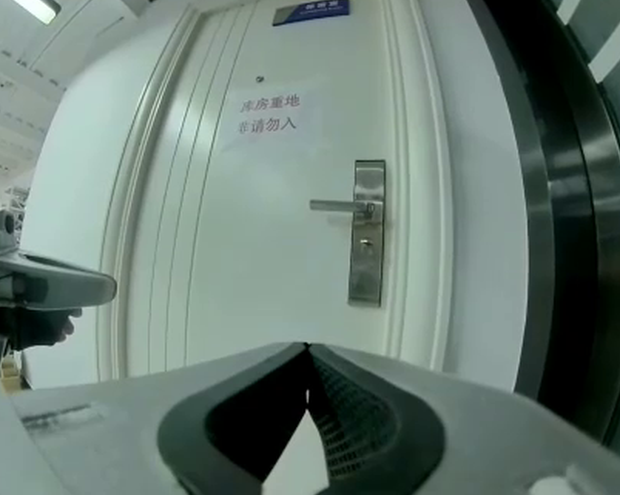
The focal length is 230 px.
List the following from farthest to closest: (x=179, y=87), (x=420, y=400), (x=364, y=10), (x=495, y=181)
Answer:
(x=179, y=87), (x=364, y=10), (x=495, y=181), (x=420, y=400)

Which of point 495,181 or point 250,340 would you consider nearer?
point 495,181

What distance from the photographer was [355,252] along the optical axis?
1.661 ft

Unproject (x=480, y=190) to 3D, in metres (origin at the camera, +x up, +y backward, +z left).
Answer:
(0.114, -0.419, -0.363)

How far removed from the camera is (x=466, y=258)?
41.8 centimetres

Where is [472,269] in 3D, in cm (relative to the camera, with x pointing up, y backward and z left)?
(-4.9, -41.4, -32.5)

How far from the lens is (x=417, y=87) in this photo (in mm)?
455

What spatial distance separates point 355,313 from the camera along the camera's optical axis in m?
0.500

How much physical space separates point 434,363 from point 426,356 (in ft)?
0.065

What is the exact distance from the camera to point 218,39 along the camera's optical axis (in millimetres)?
697

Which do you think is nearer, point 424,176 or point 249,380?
point 249,380

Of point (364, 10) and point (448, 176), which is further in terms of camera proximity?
point (364, 10)

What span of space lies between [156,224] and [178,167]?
0.651 feet

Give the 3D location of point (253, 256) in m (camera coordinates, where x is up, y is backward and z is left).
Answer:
(-0.024, -0.572, 0.140)

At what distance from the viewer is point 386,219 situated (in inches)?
19.34

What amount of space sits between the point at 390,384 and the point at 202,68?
105.5cm

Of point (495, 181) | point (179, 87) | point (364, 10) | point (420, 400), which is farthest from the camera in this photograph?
point (179, 87)

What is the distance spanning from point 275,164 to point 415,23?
0.594 metres

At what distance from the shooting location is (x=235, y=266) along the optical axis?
583mm

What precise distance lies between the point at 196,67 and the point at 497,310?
4.009 ft

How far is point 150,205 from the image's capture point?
682 millimetres

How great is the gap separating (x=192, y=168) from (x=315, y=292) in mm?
526

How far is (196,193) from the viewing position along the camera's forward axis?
635 mm
